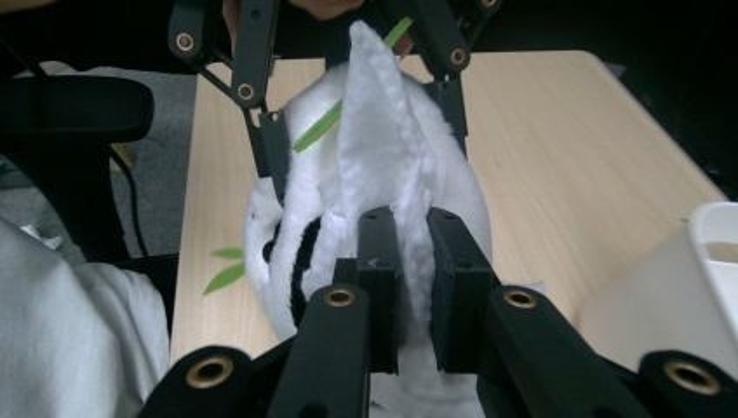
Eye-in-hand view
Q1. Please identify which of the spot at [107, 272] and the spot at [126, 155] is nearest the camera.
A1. spot at [107, 272]

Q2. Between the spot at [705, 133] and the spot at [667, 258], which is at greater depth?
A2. spot at [705, 133]

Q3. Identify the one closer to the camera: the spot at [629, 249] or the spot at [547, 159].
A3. spot at [629, 249]

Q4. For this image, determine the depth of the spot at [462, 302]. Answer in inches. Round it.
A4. 3

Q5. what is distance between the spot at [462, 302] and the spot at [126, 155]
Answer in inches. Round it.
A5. 54

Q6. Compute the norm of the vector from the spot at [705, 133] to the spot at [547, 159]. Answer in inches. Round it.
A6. 50

